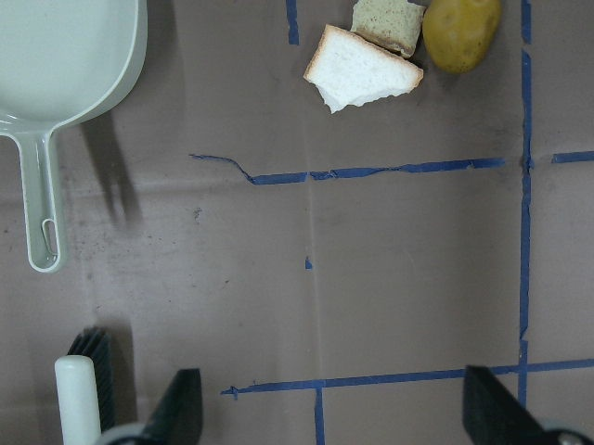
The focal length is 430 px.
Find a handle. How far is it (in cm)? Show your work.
Pixel: (42, 198)
Opposite edges: (33, 132), (51, 272)
Span in pixels = √((51 - 33)² + (272 - 132)²) = 141 px
True span ≈ 13.0 cm
Depth = focal length × true span / span in pixels = 430 × 13.0 / 141 = 39.6 cm
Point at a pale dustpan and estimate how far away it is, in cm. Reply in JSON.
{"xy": [72, 53], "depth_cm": 43.8}
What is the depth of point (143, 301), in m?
0.48
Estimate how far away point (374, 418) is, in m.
0.51
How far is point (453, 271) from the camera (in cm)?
47.9
